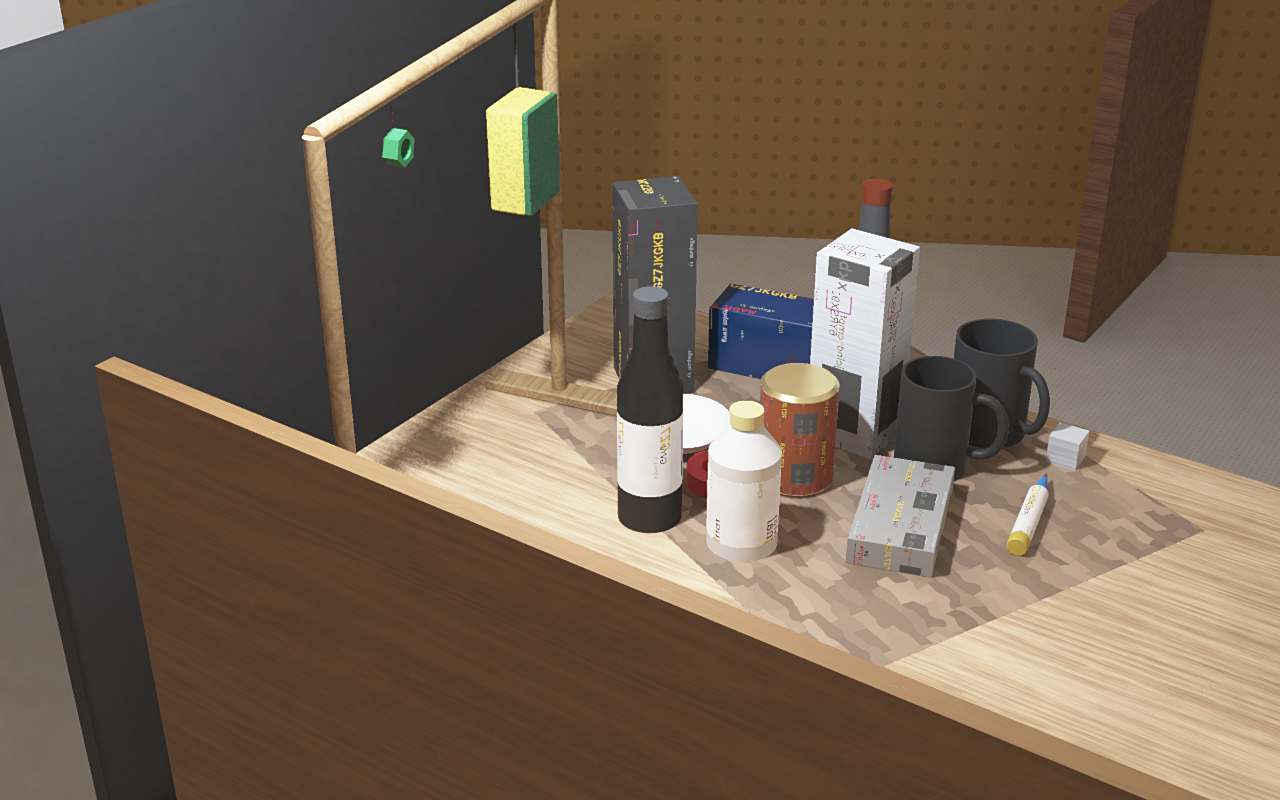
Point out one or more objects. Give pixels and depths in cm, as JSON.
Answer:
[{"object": "mug", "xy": [1002, 377], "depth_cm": 159.9}]

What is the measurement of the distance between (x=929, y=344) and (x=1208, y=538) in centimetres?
229.5

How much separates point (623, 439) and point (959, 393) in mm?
323

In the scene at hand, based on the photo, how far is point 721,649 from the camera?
1.05 m

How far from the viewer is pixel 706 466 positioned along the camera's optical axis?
1.59 m

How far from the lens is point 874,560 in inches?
57.48

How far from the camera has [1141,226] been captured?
390.3 centimetres

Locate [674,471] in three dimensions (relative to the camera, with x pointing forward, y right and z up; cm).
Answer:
(148.9, 3.1, -6.5)

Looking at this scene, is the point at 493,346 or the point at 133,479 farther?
the point at 493,346

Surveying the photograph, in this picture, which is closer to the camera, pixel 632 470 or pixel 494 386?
pixel 632 470

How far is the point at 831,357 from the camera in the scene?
159.7 centimetres

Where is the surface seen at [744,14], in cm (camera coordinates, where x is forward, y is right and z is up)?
(400.8, 25.6, 94.3)

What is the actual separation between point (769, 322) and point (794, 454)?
9.08 inches

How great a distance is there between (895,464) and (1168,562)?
10.32 inches

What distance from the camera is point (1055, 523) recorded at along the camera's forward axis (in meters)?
1.53

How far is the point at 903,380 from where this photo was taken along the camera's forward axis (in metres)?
1.56

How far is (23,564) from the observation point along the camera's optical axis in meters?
2.21

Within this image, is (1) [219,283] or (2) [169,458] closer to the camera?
(2) [169,458]
